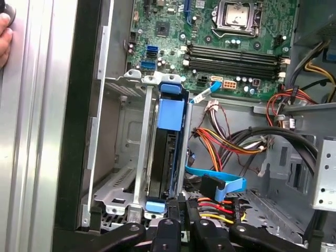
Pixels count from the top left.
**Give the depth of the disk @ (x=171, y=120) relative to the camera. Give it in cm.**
That's 18.3 centimeters.

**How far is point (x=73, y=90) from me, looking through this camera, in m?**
0.168 meters, roughly.

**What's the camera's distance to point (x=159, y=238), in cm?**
Around 9.6 centimeters.

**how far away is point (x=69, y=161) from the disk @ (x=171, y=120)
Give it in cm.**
9.1 centimeters

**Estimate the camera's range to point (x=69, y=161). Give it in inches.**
About 6.7 inches.

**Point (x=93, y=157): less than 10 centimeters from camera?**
no

